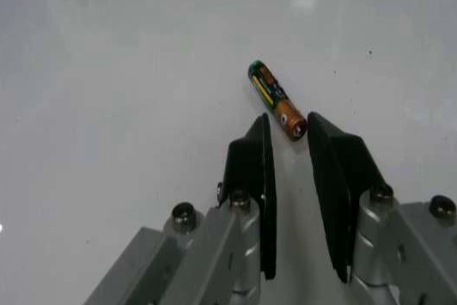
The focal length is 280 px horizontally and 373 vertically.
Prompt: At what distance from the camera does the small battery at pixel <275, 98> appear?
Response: Approximately 131mm

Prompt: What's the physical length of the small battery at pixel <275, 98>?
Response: Approximately 43mm

